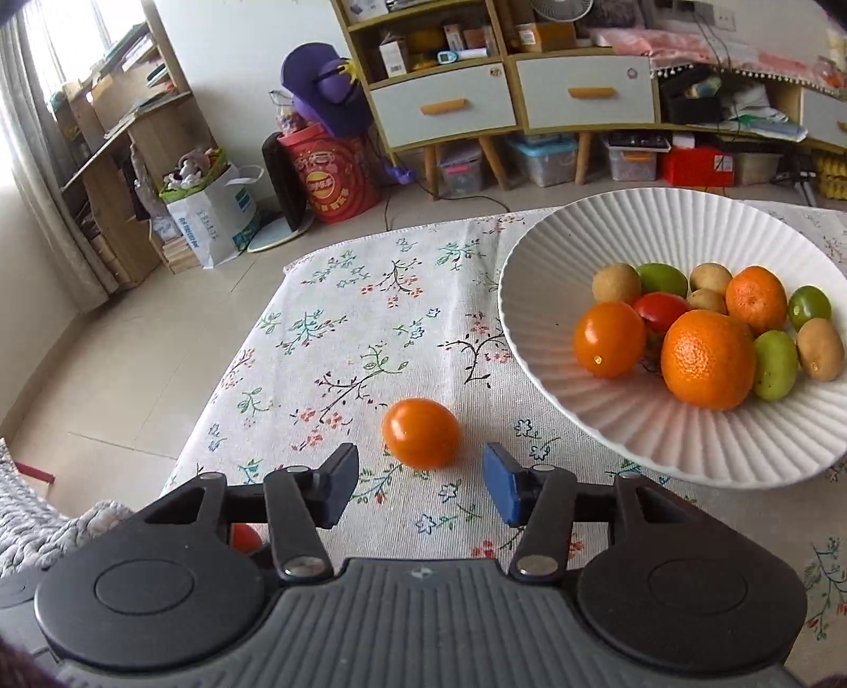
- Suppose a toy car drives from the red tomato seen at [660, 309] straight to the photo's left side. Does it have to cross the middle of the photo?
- Yes.
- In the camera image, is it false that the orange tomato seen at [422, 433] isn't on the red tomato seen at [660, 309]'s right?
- No.
